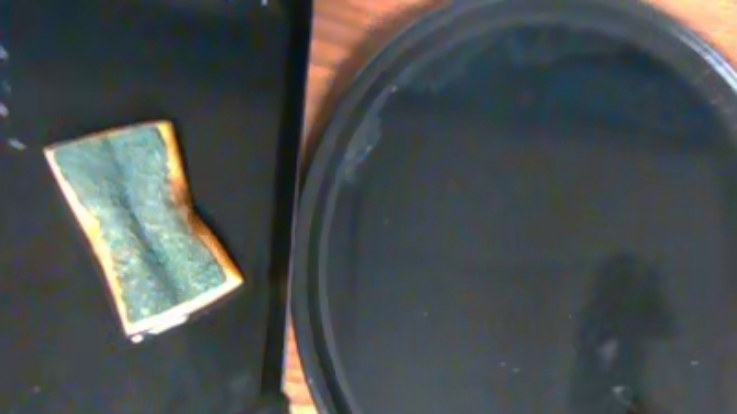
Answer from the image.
[request] So how far is point [303, 140] from point [577, 348]?
[A] 30.5 cm
[B] 20.8 cm
[reply] [B]
[request] So how far is point [684, 315] from point [41, 69]?
[A] 8.1 cm
[B] 13.8 cm
[C] 23.5 cm
[D] 40.0 cm
[reply] [D]
[request] So how far is point [608, 162] from point [104, 249]?
[A] 64.2 cm
[B] 29.5 cm
[C] 94.7 cm
[D] 43.5 cm
[reply] [B]
